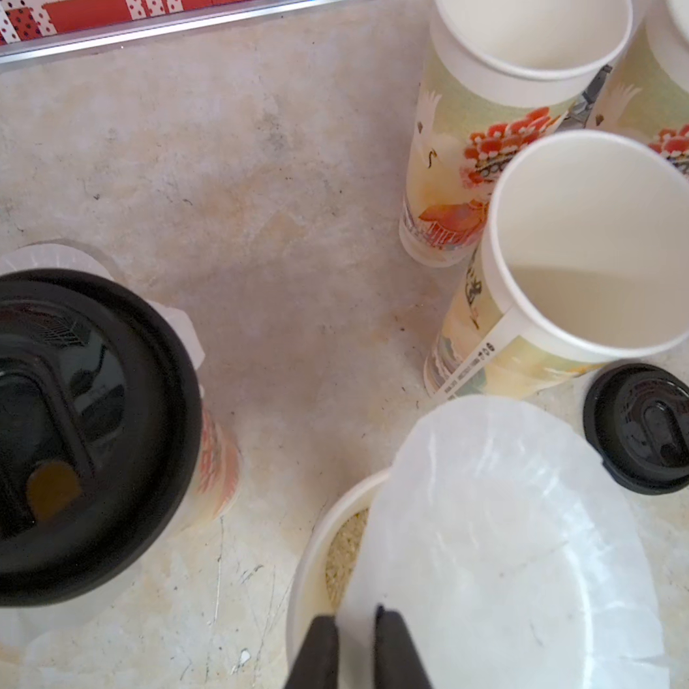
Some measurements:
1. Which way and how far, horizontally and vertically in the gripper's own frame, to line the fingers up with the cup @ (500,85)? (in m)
The gripper should go 0.063 m to the right and 0.110 m up.
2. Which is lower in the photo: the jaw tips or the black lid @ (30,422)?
The jaw tips are lower in the photo.
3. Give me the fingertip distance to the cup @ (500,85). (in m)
0.204 m, roughly.
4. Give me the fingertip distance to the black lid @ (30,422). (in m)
0.095 m, roughly.
